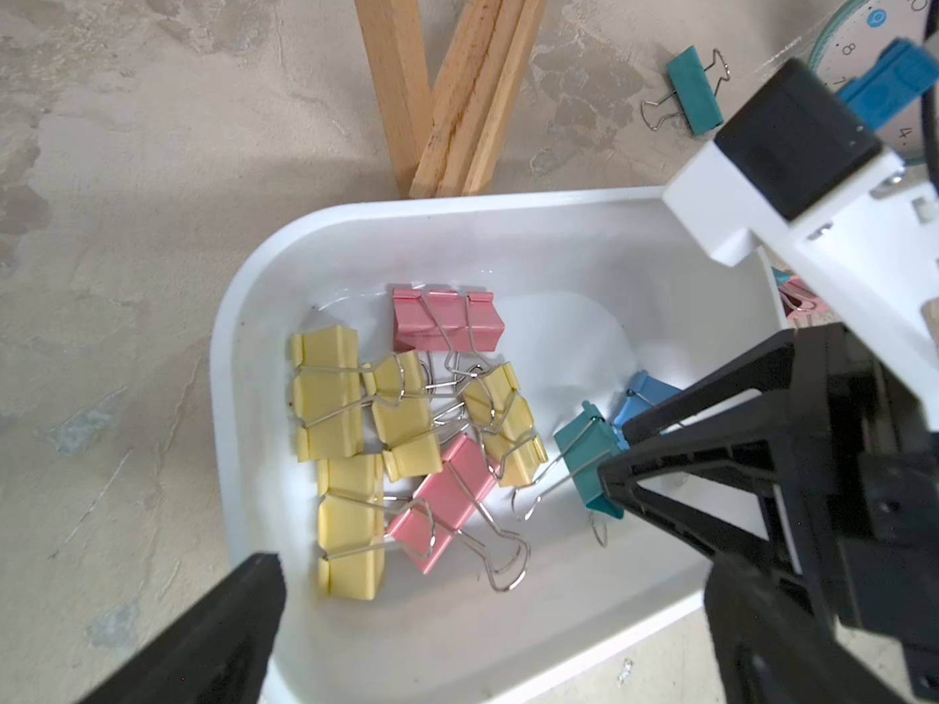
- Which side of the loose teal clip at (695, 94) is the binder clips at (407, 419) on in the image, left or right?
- left
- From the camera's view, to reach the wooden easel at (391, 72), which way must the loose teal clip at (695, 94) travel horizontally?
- left
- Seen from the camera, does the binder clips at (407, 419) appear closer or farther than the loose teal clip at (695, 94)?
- closer
